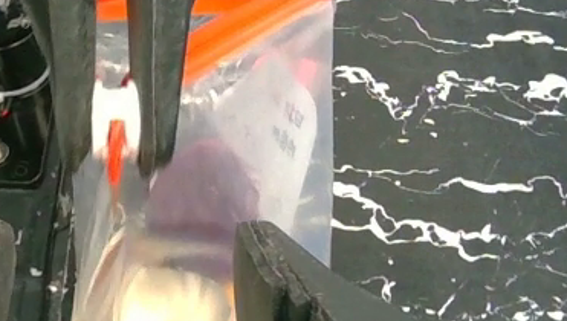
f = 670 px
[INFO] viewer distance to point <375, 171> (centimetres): 47.9
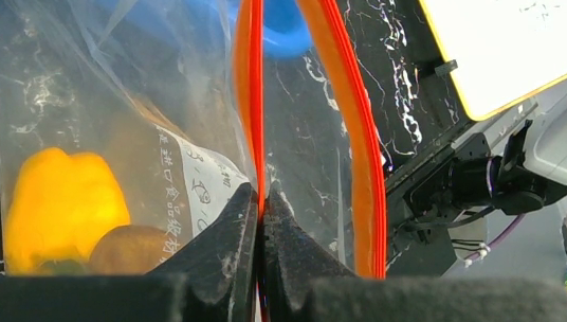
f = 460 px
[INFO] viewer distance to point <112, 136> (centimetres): 28.7
